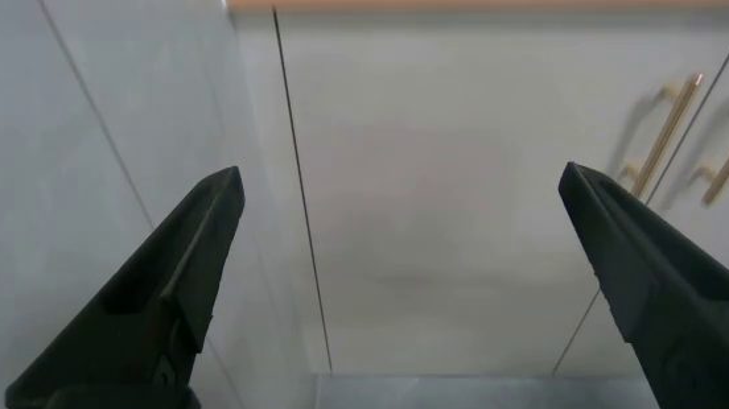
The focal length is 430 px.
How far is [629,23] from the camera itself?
319mm

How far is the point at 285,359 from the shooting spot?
1.965 ft

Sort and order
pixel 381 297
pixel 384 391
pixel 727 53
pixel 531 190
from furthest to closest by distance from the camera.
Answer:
pixel 384 391 → pixel 381 297 → pixel 531 190 → pixel 727 53

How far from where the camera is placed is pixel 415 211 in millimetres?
481

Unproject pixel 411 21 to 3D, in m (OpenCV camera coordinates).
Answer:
(0.035, -0.138, 0.321)

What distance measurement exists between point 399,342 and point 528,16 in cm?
54.2

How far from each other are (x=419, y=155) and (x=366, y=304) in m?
0.288

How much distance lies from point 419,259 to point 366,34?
0.996 feet

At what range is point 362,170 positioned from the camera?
0.435 meters

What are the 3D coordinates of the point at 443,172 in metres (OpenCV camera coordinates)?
(0.079, -0.033, 0.436)

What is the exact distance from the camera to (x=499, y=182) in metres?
0.448

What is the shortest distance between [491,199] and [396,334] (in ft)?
1.054

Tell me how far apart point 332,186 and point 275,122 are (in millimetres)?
92

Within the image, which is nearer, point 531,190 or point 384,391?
point 531,190

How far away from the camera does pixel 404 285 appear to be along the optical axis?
59.4cm

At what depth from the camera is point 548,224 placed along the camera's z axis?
50.3cm

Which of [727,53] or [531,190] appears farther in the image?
[531,190]

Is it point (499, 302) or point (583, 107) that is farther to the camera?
point (499, 302)

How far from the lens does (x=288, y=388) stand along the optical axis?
62.4 cm

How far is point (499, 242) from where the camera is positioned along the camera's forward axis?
1.713 feet

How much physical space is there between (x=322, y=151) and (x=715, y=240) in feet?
1.587

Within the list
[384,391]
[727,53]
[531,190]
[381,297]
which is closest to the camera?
[727,53]

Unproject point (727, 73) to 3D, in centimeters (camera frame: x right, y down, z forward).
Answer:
(29.1, -10.5, 33.4)
